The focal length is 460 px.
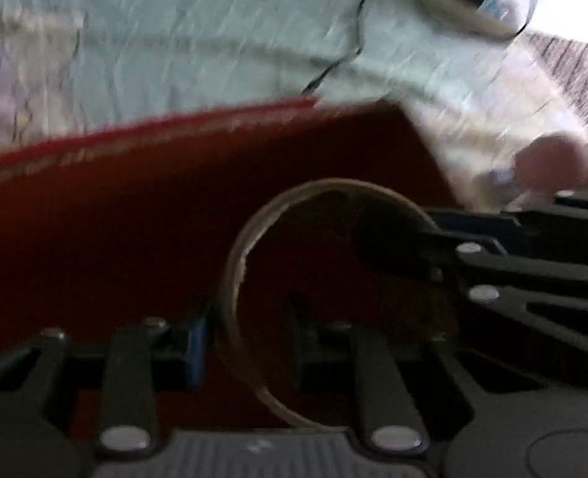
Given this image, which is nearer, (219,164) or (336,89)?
(219,164)

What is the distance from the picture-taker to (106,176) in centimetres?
19.4

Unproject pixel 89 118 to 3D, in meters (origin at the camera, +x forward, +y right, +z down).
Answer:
(0.334, -0.162, -0.094)

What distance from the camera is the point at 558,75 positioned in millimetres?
870

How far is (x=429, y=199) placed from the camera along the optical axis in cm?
24.6

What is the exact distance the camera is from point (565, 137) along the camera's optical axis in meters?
0.31

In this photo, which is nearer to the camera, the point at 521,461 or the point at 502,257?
the point at 521,461

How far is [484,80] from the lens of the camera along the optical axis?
0.51m

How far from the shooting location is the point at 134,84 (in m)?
0.36

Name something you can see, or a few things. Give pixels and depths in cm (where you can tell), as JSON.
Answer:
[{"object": "pale green sheet", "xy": [185, 7], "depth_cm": 42.1}, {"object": "tape ring", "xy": [310, 293]}]

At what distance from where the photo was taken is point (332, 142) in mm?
251

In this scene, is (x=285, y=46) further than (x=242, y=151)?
Yes

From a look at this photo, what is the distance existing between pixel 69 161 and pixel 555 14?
112.0 cm

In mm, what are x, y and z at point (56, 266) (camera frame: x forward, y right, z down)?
(249, -140, 19)

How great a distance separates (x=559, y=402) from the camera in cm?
6.7

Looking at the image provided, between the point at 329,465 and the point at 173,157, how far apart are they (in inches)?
6.77

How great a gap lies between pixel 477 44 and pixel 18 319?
0.60 m

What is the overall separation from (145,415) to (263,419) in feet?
0.73
